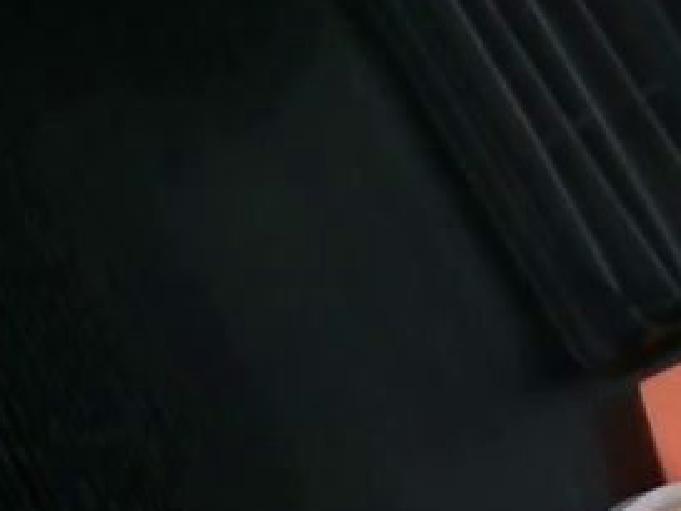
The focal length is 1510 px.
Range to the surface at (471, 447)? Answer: The depth is 51.0cm.
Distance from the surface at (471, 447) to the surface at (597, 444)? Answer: Around 4.4cm.
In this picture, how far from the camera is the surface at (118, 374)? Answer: Looks like 48.3cm.
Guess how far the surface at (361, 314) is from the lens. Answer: I'd estimate 51.1cm.
